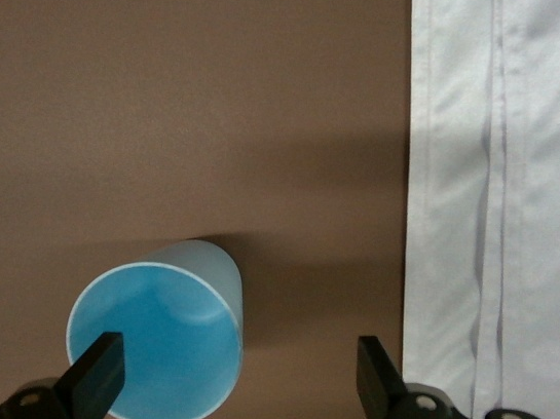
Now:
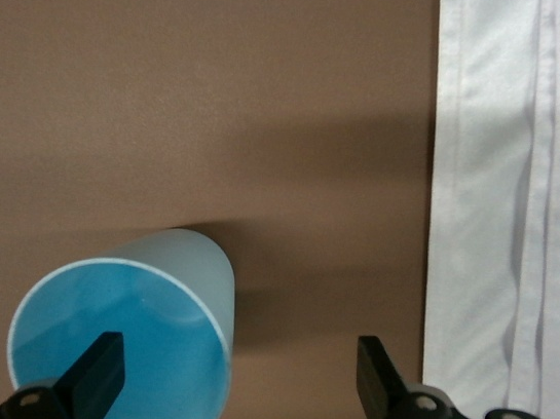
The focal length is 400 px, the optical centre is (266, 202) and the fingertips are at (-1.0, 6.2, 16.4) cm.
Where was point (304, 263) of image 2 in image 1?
[301, 268]
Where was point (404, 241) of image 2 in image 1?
[385, 248]
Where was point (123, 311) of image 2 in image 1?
[151, 309]
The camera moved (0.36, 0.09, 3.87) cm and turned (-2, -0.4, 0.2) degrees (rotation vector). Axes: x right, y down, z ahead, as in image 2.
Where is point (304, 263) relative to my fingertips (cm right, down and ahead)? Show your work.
Same point in image 1: (301, 268)
Lens distortion: small
With the camera's turn undone = (301, 268) rotated by (2, 0.4, -0.2) degrees = (304, 254)
Shift in y = 254 - 263 = -9 px, too small to triangulate
Estimated depth ~ 20.7 cm
Right of the camera = (x - centre x) * depth / focal length = (304 - 266) * 20.7 / 400 = 2.0 cm
Down from the camera = (y - centre y) * depth / focal length = (263 - 202) * 20.7 / 400 = 3.2 cm
Offset = (right, down, depth) - fingertips = (2.0, 3.2, 20.7) - (-1.0, 6.2, 16.4) = (3.0, -3.0, 4.3) cm
Between the fingers? no
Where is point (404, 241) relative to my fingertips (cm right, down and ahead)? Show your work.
Same point in image 1: (385, 248)
Lens distortion: small
With the camera's turn undone = (385, 248) rotated by (2, 0.4, -0.2) degrees = (388, 234)
Shift in x = 388 - 404 = -16 px
Pixels from centre = 388 - 266 = 122 px
Depth = (focal length * move right - pixels from centre * move ahead) / shift = (400 * 0.36 - 122 * 3.87) / (-16) = (144 - 472.14) / (-16) = -328.14 / (-16) = 20.5 cm
Right of the camera = (x - centre x) * depth / focal length = (404 - 266) * 20.5 / 400 = 7.1 cm
Down from the camera = (y - centre y) * depth / focal length = (241 - 202) * 20.5 / 400 = 2.0 cm
Offset = (right, down, depth) - fingertips = (7.1, 2.0, 20.5) - (-1.0, 6.2, 16.4) = (8.1, -4.2, 4.1) cm
Between the fingers? no
